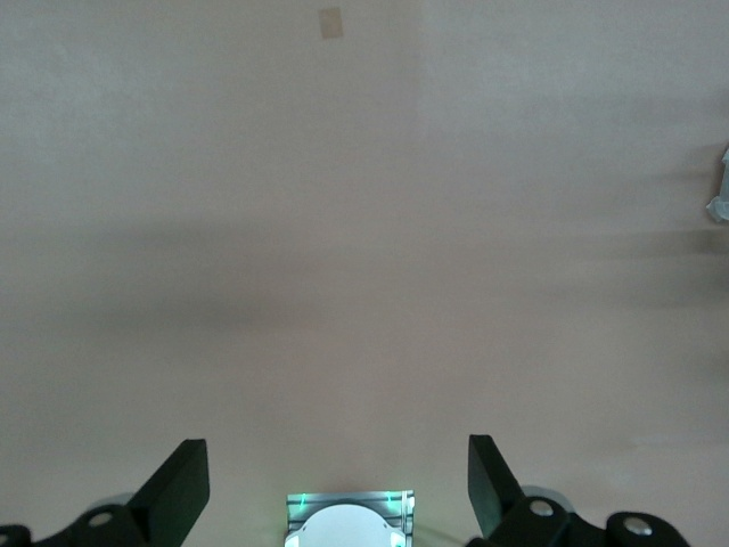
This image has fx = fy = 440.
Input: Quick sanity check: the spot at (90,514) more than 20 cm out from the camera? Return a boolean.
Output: False
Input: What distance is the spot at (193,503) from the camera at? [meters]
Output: Its depth is about 0.138 m.
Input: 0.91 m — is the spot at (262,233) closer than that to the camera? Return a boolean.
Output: True
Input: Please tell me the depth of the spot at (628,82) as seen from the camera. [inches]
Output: The depth is 20.0 in.
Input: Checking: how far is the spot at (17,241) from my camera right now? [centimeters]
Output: It's roughly 53.8 cm from the lens.
